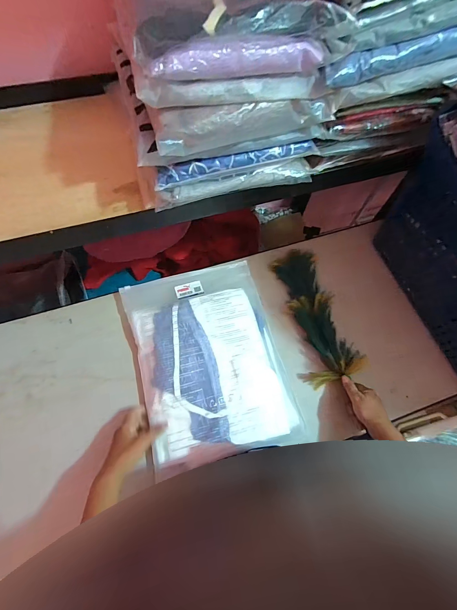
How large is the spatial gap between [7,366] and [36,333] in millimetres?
81

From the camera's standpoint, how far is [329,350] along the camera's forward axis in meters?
0.597

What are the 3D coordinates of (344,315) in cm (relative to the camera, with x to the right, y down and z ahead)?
(30.9, 2.7, 77.3)

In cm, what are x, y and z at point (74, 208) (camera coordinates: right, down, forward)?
(-28.7, -17.9, 53.7)

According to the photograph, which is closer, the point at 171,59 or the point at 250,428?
the point at 171,59

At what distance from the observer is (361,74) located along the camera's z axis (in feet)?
1.339

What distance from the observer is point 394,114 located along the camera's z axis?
19.82 inches

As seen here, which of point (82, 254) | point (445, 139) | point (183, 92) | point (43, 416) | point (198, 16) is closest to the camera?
point (198, 16)

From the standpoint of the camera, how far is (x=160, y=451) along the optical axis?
0.520 m

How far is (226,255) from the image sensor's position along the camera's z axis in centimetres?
98.9

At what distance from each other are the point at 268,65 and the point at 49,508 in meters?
0.761

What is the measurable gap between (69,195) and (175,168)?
0.232m

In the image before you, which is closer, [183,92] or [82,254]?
[183,92]

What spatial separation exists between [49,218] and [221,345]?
1.300ft

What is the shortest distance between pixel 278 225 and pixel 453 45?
82.6 centimetres

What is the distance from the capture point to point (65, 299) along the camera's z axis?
0.910 m

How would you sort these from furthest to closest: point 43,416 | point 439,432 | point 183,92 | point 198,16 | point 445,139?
point 439,432 > point 43,416 > point 445,139 > point 183,92 > point 198,16

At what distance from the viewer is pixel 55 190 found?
55.7 cm

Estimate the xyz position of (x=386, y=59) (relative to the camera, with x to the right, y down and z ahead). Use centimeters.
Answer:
(22.0, -34.0, 40.2)

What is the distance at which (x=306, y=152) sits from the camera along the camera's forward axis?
1.665 ft

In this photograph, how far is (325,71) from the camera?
16.15 inches

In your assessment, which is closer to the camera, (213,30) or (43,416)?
(213,30)

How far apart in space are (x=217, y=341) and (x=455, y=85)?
1.852ft
